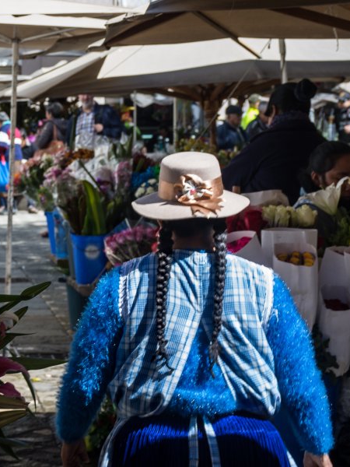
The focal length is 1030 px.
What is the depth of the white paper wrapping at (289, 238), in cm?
486.3
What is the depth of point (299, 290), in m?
4.633
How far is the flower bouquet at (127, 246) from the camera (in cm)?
625.0
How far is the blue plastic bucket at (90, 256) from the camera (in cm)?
751.6
